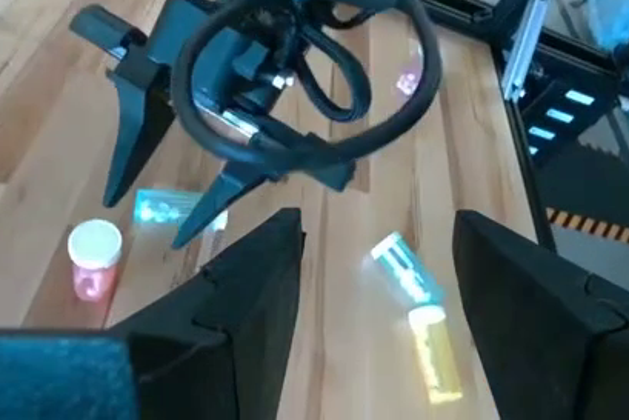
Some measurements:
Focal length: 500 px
Query: What left-right shift would put the TCP in line with the pink bottle at pixel column 94, row 237?
Result: left: 5.7 inches
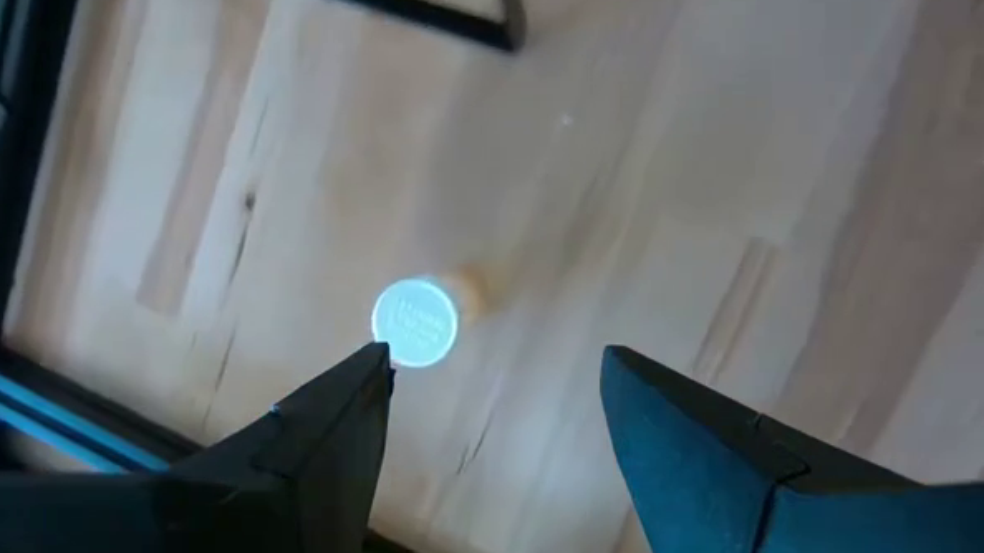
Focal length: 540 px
Query: What left-right shift would put the TCP in line with the white cap at pixel column 414, row 308?
Result: left: 0.9 inches
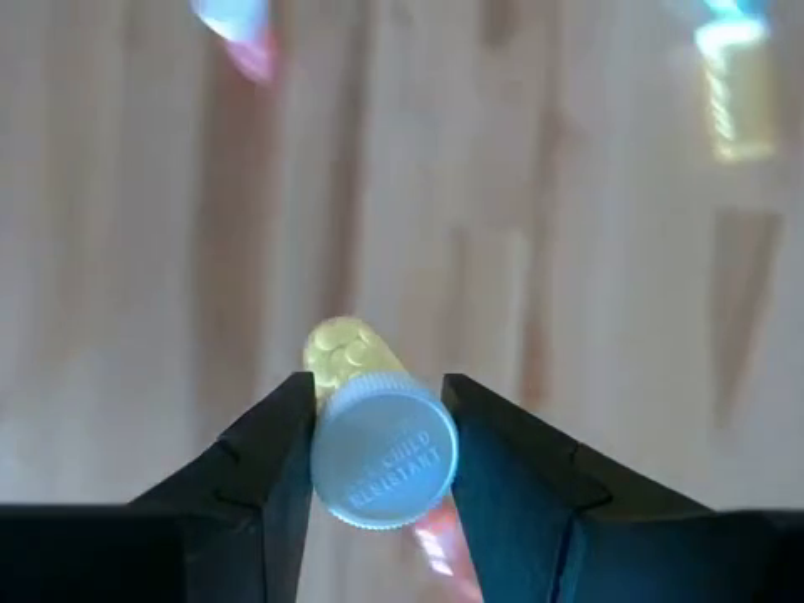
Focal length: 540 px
Query: What left-right shift would put the TCP in line with the cap at pixel column 386, row 441?
Result: left: 0.1 inches
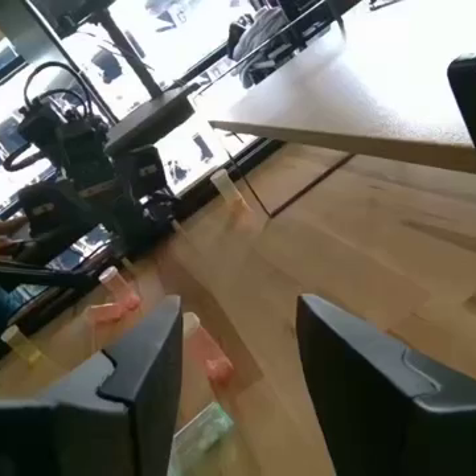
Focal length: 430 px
Query: What left-right shift would put the TCP in line with the pink bottle at pixel column 204, row 349?
Result: left: 0.5 inches
